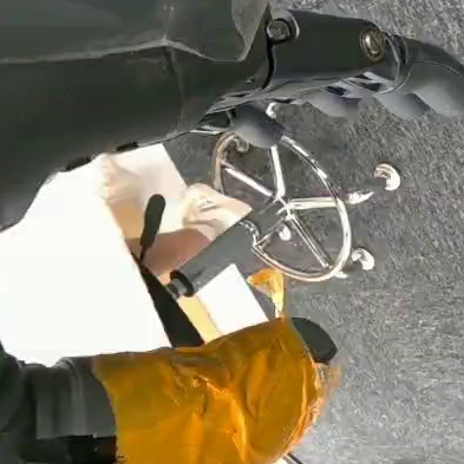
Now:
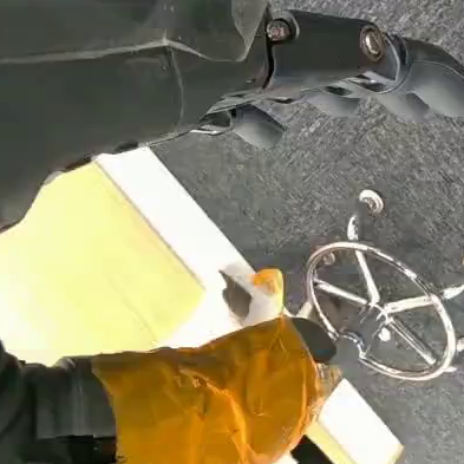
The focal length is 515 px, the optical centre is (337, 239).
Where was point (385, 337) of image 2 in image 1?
[285, 236]
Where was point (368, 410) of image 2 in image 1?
[257, 306]
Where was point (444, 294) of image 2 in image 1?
[349, 199]
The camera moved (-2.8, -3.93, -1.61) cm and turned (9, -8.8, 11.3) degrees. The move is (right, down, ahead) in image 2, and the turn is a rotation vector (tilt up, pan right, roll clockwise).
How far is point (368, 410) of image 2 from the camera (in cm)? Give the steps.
In image 1: (257, 306)
Lens distortion: small
Corrected for the turn = (257, 306) rotated by (-9, 8.8, -11.3) degrees = (358, 396)
Disparity in y = 396 − 410 = -14 px
Pixels from centre = 396 − 239 = 157 px
Depth = (focal length × move down − pixels from centre × move ahead) / disparity = (515 × (-3.93) − 157 × (-1.61)) / (-14) = (-2023.95 − (-252.77)) / (-14) = -1771.18 / (-14) = 126.5 cm
